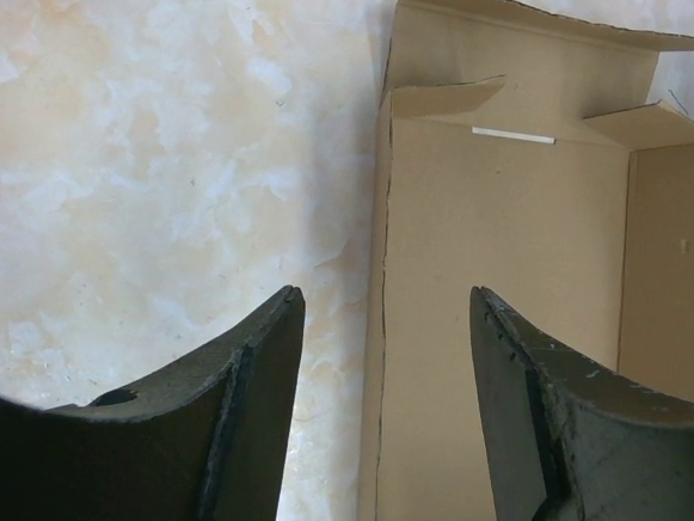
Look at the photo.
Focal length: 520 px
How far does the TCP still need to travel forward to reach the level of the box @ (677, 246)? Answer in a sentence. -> Projected onto the approach axis, the distance from the fingertips to the box @ (677, 246) comes to 11.8 centimetres.
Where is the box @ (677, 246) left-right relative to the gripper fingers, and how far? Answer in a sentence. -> Seen from the wrist camera, the box @ (677, 246) is offset from the fingertips by 18.1 centimetres right.
